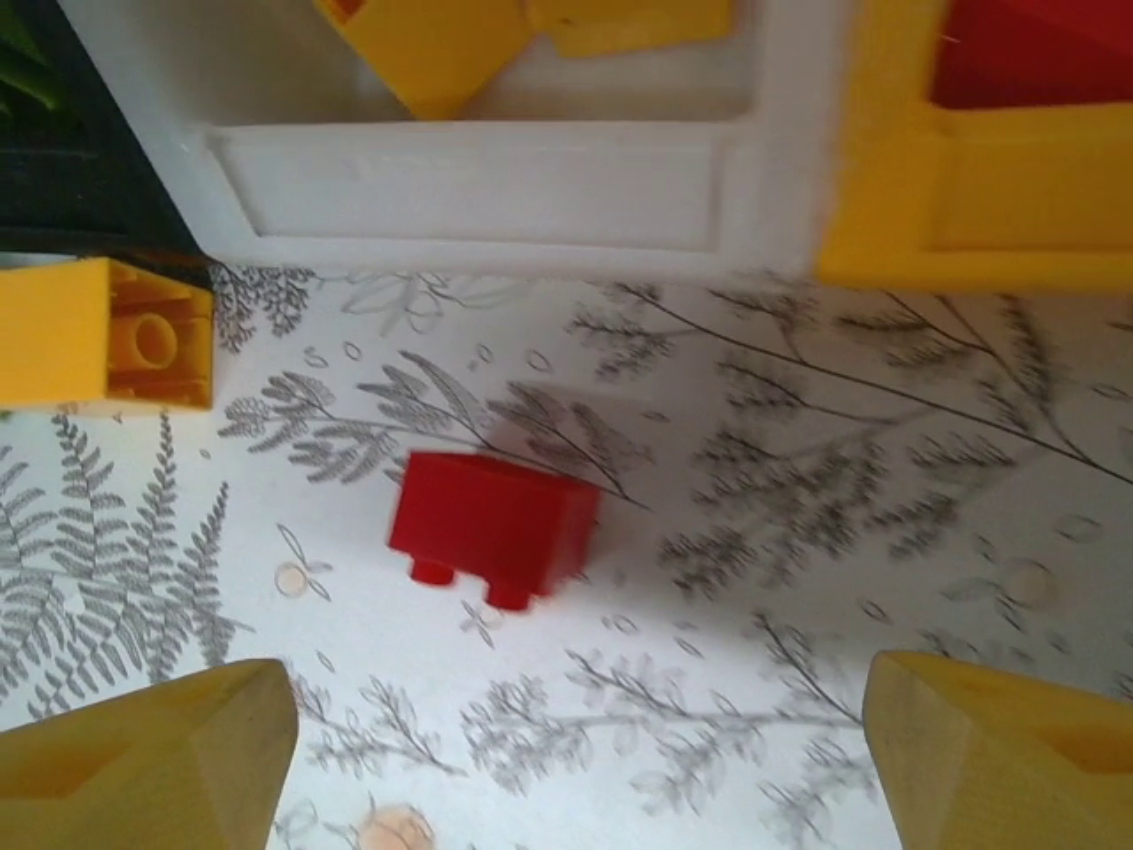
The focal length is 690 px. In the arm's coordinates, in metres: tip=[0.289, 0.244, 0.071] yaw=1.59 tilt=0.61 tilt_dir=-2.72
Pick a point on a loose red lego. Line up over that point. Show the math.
Loose red lego: at (491, 521)
Going straight down, the gripper lands at: (647, 620)
Gap right in the image ≈ -0.023 m
Gap up in the image ≈ 0.022 m
Image right, in the arm's axes = (cos(yaw), sin(yaw)) = (cos(1.59), sin(1.59)) = (-0.019, 1.000)
Image up, in the arm's axes = (-sin(yaw), cos(yaw)) = (-1.000, -0.019)
Move = gap right × image right + gap up × image up = -0.023 × (-0.019, 1.000) + 0.022 × (-1.000, -0.019) = (-0.022, -0.023) m
Target = tip + move = (0.289, 0.244) + (-0.022, -0.023) = (0.267, 0.221) m
Length of the move = √((-0.022)² + (-0.023)²) = 0.032 m
Lined up before moving (within 0.02 m)? 0.032 ≥ 0.02, so no
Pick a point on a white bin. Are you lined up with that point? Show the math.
White bin: at (480, 177)
Going straight down, the gripper lands at: (647, 620)
Gap right in the image ≈ -0.019 m
Gap up in the image ≈ 0.081 m
Image right, in the arm's axes = (cos(yaw), sin(yaw)) = (cos(1.59), sin(1.59)) = (-0.019, 1.000)
Image up, in the arm's axes = (-sin(yaw), cos(yaw)) = (-1.000, -0.019)
Move = gap right × image right + gap up × image up = -0.019 × (-0.019, 1.000) + 0.081 × (-1.000, -0.019) = (-0.081, -0.021) m
Target = tip + move = (0.289, 0.244) + (-0.081, -0.021) = (0.208, 0.223) m
Length of the move = √((-0.081)² + (-0.021)²) = 0.084 m
Lined up (within 0.02 m)? 0.084 ≥ 0.02, so no
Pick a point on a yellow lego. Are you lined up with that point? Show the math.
Yellow lego: at (107, 335)
Going straight down, the gripper lands at: (647, 620)
Gap right in the image ≈ -0.111 m
Gap up in the image ≈ 0.063 m
Image right, in the arm's axes = (cos(yaw), sin(yaw)) = (cos(1.59), sin(1.59)) = (-0.019, 1.000)
Image up, in the arm's axes = (-sin(yaw), cos(yaw)) = (-1.000, -0.019)
Move = gap right × image right + gap up × image up = -0.111 × (-0.019, 1.000) + 0.063 × (-1.000, -0.019) = (-0.061, -0.112) m
Target = tip + move = (0.289, 0.244) + (-0.061, -0.112) = (0.228, 0.132) m
Length of the move = √((-0.061)² + (-0.112)²) = 0.128 m
Lined up (within 0.02 m)? 0.128 ≥ 0.02, so no
